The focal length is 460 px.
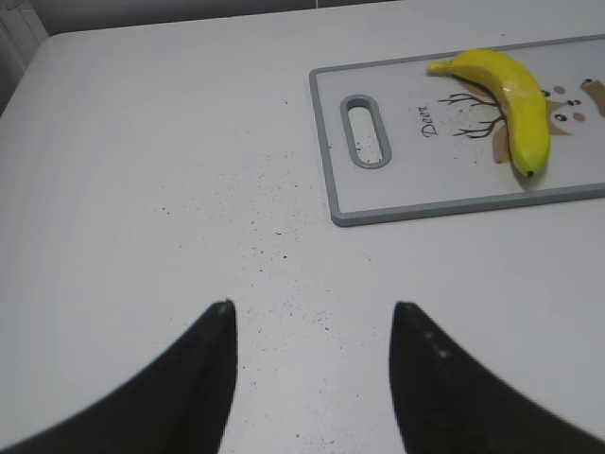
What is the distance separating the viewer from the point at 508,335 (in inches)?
13.39

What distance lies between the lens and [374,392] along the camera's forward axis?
12.68 inches

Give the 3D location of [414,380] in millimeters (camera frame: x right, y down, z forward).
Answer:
(23, 35, 98)

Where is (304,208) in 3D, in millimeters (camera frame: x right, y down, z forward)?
(-1, -4, 425)

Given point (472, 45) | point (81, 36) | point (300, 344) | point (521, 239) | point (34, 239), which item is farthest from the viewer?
point (81, 36)

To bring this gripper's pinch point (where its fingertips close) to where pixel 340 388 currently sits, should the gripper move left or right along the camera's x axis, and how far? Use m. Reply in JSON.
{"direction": "right", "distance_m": 0.022}

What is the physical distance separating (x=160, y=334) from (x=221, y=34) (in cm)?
41.5

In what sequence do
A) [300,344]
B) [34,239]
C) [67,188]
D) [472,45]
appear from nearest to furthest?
[300,344], [34,239], [67,188], [472,45]

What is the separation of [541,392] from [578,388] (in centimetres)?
2.5

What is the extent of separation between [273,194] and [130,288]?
0.490 ft

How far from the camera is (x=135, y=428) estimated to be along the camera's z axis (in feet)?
0.217

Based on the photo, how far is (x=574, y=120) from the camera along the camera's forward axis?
0.461 m

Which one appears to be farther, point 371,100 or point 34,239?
point 371,100

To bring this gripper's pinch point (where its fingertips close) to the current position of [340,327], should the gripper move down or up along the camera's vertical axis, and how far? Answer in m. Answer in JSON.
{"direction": "down", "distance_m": 0.054}

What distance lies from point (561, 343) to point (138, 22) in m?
0.653

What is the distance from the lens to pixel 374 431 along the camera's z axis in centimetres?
30.7

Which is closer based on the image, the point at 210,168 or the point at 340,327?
the point at 340,327

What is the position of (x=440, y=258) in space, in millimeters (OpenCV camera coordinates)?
(111, 37, 383)

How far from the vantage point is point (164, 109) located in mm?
528

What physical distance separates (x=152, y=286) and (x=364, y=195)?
19.9 cm

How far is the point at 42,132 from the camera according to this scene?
0.515 meters

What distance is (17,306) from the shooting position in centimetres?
38.3

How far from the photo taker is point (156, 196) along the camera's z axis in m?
0.447

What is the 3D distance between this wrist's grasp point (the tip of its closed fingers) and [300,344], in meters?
0.236

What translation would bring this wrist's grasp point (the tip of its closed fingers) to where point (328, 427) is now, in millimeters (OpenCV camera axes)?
(13, 110, 191)

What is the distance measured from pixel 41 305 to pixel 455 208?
356 millimetres

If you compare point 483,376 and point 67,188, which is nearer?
point 483,376
